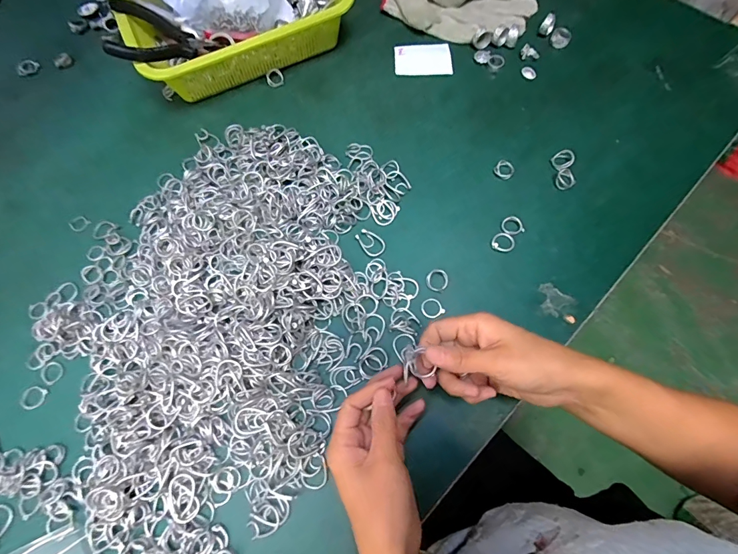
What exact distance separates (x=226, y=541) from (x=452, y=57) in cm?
59.8

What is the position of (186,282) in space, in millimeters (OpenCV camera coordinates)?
(-185, 6, 401)

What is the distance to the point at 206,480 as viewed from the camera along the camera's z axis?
35.3 centimetres

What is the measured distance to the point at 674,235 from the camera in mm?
1226

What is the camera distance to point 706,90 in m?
0.503

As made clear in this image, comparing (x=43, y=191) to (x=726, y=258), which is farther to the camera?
(x=726, y=258)

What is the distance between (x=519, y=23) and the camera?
1.713ft

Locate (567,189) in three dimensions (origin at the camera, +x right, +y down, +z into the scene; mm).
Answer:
(225, -99, 447)

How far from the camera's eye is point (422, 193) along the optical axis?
1.486 feet

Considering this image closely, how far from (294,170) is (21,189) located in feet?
1.061

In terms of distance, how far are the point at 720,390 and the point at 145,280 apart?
1.335 m

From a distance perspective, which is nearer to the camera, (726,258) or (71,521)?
(71,521)

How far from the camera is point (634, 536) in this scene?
20.7 cm

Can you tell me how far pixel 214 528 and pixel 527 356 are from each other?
299mm

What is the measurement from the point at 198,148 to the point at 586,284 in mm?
466

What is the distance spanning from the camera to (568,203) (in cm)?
44.3

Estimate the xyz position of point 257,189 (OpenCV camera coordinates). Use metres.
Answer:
(-0.123, -0.096, 0.435)

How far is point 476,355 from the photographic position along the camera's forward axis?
290 millimetres

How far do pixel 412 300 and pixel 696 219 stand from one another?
1311mm

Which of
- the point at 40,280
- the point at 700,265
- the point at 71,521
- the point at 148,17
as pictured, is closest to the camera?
the point at 71,521

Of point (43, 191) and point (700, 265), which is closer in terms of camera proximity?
point (43, 191)

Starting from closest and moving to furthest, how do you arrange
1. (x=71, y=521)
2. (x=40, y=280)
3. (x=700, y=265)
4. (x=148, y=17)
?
1. (x=71, y=521)
2. (x=40, y=280)
3. (x=148, y=17)
4. (x=700, y=265)

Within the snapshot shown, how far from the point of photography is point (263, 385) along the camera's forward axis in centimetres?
36.8
